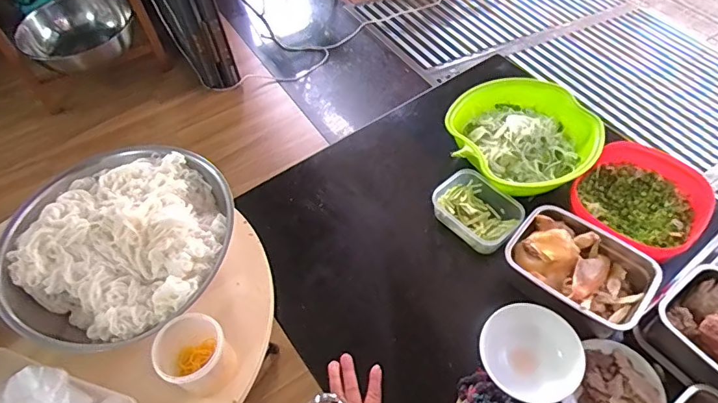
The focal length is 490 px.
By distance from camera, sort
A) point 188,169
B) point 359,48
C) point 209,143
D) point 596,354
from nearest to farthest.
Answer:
1. point 596,354
2. point 188,169
3. point 209,143
4. point 359,48

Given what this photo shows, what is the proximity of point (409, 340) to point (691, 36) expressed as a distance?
2.19m

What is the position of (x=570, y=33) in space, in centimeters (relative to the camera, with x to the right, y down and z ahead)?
(99.3, -79.0, 225.6)

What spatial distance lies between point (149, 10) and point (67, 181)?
145.3cm

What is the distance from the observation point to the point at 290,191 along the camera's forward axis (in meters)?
0.95

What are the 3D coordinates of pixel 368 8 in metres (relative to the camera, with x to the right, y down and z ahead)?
(0.044, -0.912, 2.292)

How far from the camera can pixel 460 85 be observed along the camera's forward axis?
1.08 m

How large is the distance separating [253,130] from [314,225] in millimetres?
1098

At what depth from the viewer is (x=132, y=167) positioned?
2.680 feet

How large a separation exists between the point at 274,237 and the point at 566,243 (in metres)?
0.50

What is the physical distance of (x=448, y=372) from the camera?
2.424 feet

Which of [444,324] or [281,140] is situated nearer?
[444,324]

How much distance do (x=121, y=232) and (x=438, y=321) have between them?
1.670 ft

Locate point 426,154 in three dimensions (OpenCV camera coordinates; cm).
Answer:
(13.8, -9.5, 98.3)

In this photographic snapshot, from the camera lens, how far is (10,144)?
6.483ft

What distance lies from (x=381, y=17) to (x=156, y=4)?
97.8 cm

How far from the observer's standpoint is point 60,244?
728 mm

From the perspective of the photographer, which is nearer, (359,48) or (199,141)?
(199,141)

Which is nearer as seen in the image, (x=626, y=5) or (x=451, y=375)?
(x=451, y=375)

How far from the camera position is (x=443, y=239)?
870 millimetres

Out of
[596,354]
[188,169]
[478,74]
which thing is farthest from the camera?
[478,74]

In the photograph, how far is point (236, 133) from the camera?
1883mm

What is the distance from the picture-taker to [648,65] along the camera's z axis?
2.13 meters
